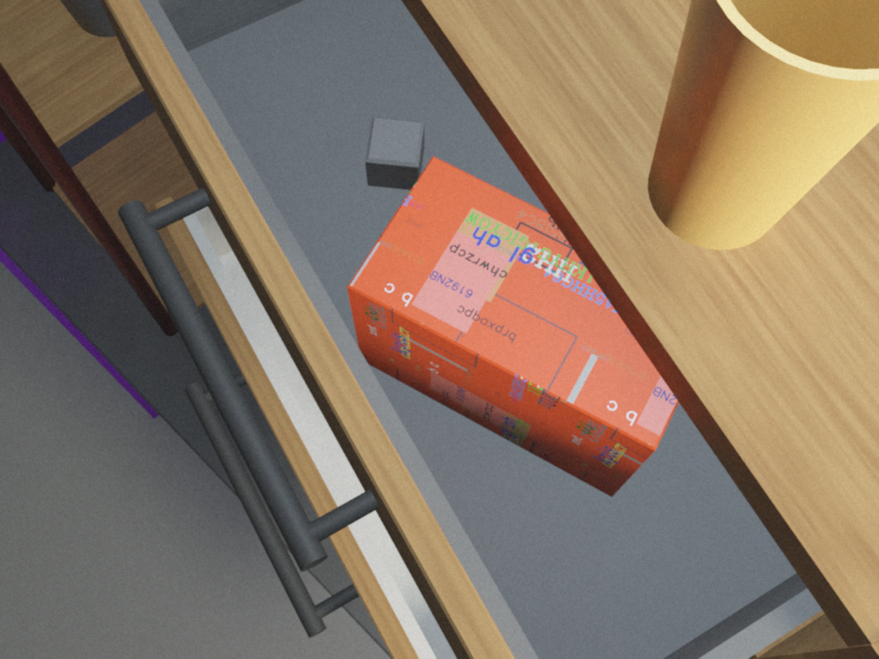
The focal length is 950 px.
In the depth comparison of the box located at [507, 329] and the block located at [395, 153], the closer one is the box.
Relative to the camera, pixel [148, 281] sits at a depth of 89cm.
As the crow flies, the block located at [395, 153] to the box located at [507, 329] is 13cm.
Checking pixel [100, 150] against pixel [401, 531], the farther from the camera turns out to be pixel [100, 150].
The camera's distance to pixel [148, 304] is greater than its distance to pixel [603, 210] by 48cm.
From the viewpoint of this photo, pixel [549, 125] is 34cm away.
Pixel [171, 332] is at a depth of 87cm.
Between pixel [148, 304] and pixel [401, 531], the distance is 56cm.
